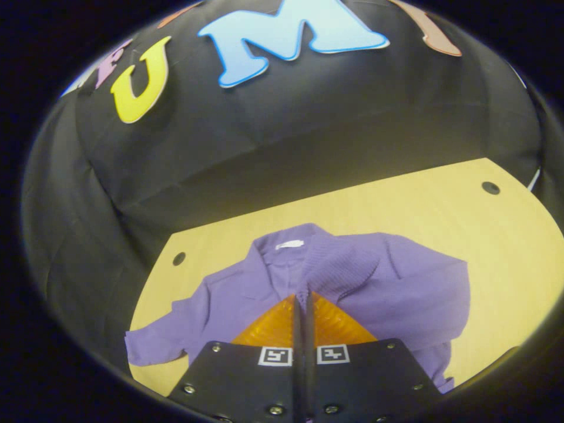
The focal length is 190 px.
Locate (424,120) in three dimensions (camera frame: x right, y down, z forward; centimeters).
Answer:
(32.1, -24.8, 29.5)

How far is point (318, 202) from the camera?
451 millimetres

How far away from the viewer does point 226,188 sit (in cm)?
48.7

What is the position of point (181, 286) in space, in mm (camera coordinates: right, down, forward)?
(-247, 200, 373)

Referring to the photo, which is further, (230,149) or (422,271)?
(230,149)

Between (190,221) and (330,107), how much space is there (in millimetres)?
558

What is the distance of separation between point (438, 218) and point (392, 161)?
0.20 metres

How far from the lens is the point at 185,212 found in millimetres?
565

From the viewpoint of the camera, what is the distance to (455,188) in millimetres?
294

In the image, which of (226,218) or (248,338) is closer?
(248,338)

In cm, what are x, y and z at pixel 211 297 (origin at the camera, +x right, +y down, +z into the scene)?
(-14.2, 18.7, 31.6)

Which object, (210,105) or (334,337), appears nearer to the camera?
(334,337)

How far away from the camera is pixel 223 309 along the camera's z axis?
27.9 centimetres

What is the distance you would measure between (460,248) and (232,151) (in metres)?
0.51

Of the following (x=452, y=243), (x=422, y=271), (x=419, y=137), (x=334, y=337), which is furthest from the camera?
(x=419, y=137)

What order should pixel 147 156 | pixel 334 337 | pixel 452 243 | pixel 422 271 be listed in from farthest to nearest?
1. pixel 147 156
2. pixel 452 243
3. pixel 422 271
4. pixel 334 337

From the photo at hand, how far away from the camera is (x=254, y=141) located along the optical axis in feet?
1.28

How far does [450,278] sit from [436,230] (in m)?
0.14

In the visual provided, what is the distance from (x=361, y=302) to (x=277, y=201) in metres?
0.37

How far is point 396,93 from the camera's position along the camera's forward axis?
0.27 meters

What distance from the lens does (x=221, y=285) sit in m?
0.33

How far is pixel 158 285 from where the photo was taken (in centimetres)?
40.6

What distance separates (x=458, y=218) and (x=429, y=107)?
0.964ft
